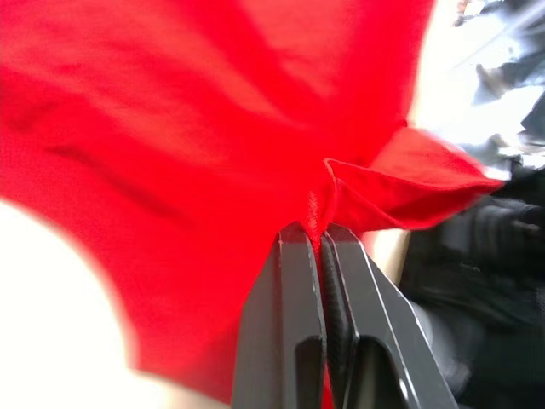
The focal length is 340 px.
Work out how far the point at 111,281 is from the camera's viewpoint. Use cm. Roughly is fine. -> around 14 cm
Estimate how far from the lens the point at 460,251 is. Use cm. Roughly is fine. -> around 36 cm
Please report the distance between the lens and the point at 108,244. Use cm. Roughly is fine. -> around 14 cm
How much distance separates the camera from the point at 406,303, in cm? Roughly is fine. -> around 7 cm
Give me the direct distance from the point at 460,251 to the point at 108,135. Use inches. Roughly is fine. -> around 14 in
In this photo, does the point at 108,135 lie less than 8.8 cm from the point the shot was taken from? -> no
